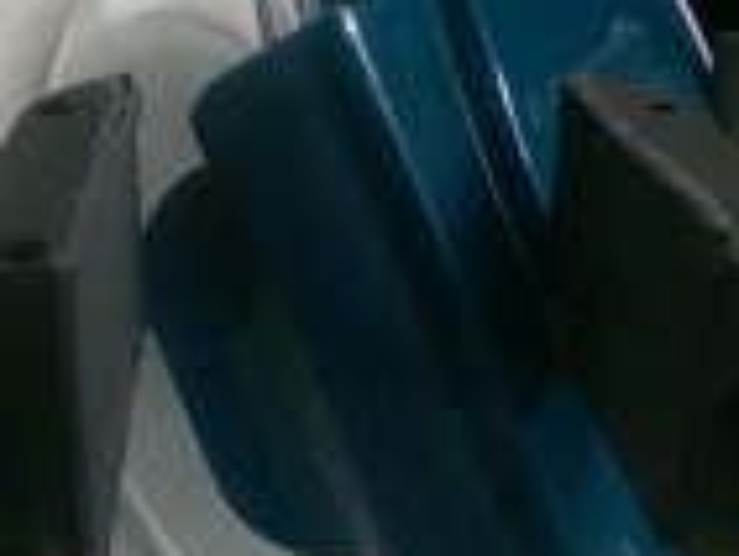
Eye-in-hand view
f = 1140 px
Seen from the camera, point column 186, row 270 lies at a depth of 113mm.
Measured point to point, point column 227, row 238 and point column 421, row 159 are 23mm apart.
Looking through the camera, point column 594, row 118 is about 98mm away.
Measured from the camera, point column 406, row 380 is 102mm away.
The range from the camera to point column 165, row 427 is 143mm.
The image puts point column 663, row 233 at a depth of 86mm.
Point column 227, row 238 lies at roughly 110mm from the camera.
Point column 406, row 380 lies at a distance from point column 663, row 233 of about 28mm.
